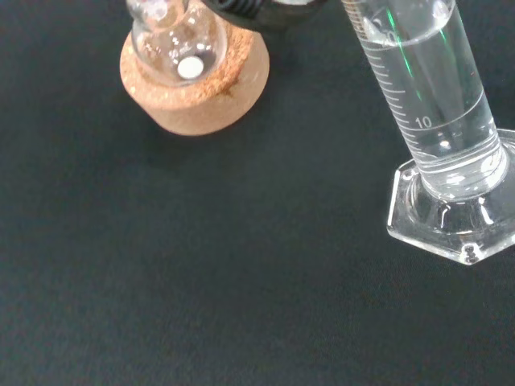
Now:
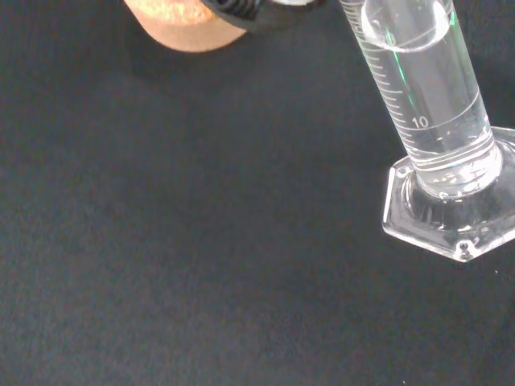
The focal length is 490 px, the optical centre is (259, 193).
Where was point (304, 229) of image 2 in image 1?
[332, 294]
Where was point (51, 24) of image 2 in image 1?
[73, 132]
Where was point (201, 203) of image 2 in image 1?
[220, 280]
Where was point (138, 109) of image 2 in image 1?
[153, 196]
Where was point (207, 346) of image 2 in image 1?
out of view
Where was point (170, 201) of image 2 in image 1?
[189, 282]
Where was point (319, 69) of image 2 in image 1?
[326, 130]
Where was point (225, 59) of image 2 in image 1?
[233, 136]
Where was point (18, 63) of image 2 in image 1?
[44, 171]
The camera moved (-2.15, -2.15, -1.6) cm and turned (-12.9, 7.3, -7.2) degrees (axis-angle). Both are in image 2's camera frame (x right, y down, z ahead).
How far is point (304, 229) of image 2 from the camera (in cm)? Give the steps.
In image 1: (332, 294)
Lens distortion: small
With the camera's turn undone = (332, 294) rotated by (12.9, -7.3, 7.2) degrees = (262, 186)
Disparity in y = 186 - 229 = -43 px
Pixels from centre = 186 - 193 = -7 px
Depth = (focal length · move down - pixels from centre · move ahead) / disparity = (490 · (-2.15) - (-7) · (-1.6)) / (-43) = (-1053.5 - 11.2) / (-43) = -1064.7 / (-43) = 24.8 cm
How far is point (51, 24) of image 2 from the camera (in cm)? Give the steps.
In image 1: (73, 132)
Lens distortion: small
With the camera's turn undone = (73, 132) rotated by (12.9, -7.3, 7.2) degrees = (1, -24)
Disparity in x = 1 - 51 = -50 px
Pixels from centre = 1 - 259 = -258 px
Depth = (focal length · move right - pixels from centre · move ahead) / disparity = (490 · (-2.15) - (-258) · (-1.6)) / (-50) = (-1053.5 - 412.8) / (-50) = -1466.3 / (-50) = 29.3 cm
